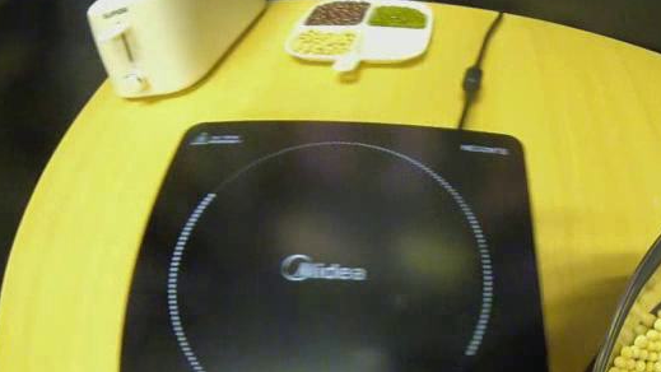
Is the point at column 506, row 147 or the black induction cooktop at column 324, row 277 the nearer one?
The black induction cooktop at column 324, row 277
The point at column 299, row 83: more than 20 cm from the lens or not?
Yep
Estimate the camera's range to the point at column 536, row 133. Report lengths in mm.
356 mm
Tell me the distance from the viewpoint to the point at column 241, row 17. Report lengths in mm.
465 mm
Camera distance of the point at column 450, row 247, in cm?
23.9 cm
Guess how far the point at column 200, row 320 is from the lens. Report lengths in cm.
22.6 cm
